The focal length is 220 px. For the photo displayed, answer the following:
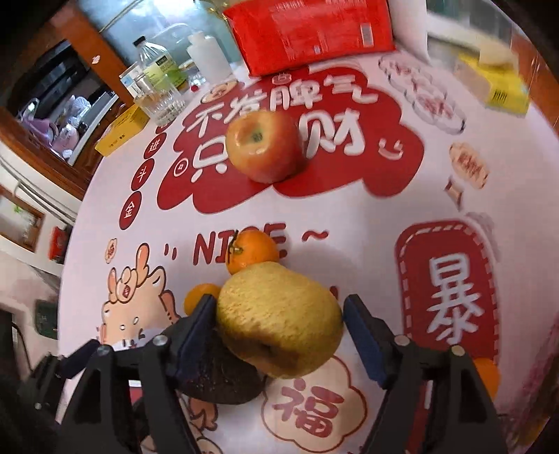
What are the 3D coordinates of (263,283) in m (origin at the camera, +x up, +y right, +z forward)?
(-0.020, -0.007, 0.096)

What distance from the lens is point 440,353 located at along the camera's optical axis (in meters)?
0.061

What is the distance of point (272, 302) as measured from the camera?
0.089 metres

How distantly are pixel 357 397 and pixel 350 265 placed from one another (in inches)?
3.92

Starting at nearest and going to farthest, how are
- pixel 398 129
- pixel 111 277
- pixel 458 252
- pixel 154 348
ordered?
1. pixel 154 348
2. pixel 458 252
3. pixel 398 129
4. pixel 111 277

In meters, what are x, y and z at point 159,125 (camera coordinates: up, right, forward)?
(0.231, -0.243, 0.334)

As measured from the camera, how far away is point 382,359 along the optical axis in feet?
0.206

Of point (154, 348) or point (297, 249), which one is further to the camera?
point (297, 249)

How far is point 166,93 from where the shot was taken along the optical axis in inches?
11.34

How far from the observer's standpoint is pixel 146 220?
0.775 feet

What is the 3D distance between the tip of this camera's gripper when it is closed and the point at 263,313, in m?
0.042

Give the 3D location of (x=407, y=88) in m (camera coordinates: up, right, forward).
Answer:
(0.210, 0.176, 0.200)

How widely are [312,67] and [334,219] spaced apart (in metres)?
0.290

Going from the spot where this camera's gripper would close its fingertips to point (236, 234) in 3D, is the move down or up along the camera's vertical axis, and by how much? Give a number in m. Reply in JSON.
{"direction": "up", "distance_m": 0.041}

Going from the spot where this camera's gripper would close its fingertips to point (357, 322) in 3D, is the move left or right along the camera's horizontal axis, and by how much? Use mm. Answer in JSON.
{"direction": "right", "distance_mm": 35}

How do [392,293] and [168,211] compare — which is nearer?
[392,293]

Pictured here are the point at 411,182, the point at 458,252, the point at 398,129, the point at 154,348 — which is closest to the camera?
the point at 154,348

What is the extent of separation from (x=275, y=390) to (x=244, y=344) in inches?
3.06

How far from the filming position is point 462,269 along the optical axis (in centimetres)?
12.1

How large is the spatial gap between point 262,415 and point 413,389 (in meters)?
0.133

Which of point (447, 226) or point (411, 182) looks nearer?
point (447, 226)

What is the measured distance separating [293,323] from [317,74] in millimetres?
341

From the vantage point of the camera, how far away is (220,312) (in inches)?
3.81

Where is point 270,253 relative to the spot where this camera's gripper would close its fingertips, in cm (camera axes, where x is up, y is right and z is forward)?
(2.8, -0.7, 1.7)

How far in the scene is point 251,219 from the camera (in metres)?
0.188

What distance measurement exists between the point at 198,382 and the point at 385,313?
0.436 ft

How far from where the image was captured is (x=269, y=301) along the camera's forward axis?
0.295 feet
